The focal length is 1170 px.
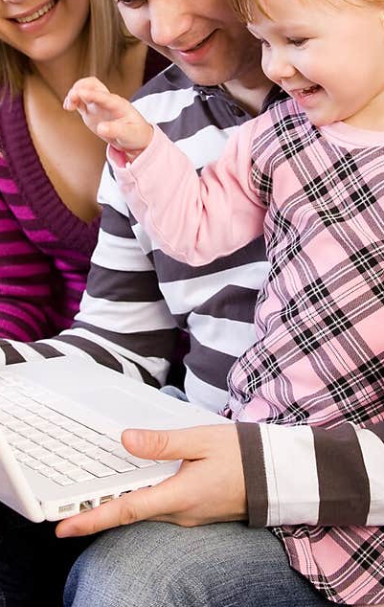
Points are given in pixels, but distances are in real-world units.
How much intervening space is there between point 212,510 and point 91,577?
0.11 meters

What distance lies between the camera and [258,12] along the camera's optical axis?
103 centimetres

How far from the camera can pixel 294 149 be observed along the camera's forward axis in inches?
43.5

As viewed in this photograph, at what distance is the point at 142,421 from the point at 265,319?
0.51 ft

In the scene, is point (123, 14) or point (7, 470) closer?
point (7, 470)

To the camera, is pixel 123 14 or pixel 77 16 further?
pixel 77 16

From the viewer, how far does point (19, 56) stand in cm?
172

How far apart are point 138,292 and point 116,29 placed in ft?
1.36

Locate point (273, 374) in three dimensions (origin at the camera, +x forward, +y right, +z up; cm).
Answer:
(111, 8, -7)

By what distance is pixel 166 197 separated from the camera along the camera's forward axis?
43.6 inches

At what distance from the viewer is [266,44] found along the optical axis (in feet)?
3.48

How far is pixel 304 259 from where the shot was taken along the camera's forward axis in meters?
1.09

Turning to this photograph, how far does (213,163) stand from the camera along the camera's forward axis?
1192 mm

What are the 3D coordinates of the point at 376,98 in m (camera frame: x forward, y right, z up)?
(1.07, 0.17, 0.19)

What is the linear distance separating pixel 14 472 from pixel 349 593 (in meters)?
0.31

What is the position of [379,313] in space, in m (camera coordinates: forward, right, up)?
(1.03, 0.16, -0.01)

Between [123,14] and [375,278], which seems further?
[123,14]

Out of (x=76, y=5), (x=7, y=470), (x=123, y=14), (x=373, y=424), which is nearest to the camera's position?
(x=7, y=470)

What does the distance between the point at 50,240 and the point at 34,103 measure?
21 cm

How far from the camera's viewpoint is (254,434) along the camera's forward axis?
0.98 meters

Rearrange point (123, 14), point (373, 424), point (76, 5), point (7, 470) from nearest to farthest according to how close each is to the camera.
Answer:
point (7, 470)
point (373, 424)
point (123, 14)
point (76, 5)

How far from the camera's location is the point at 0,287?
1701 millimetres

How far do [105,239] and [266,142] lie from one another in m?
0.37
